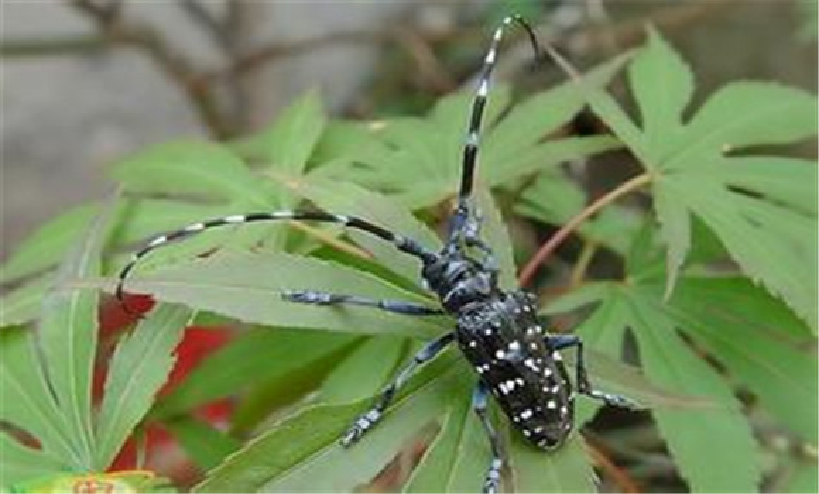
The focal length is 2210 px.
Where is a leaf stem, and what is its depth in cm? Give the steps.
Pixel: (578, 222)
Endpoints: (518, 277), (648, 172)
Size in the image = sqrt((648 - 518)^2 + (277 - 172)^2) = 167 px
Physical size ≈ 2.4 cm
Depth = focal length * physical size / size in the image = 2210 * 2.4 / 167 = 31.8 cm
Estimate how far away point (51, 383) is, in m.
0.30
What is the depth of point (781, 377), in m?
0.32
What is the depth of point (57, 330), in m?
0.30
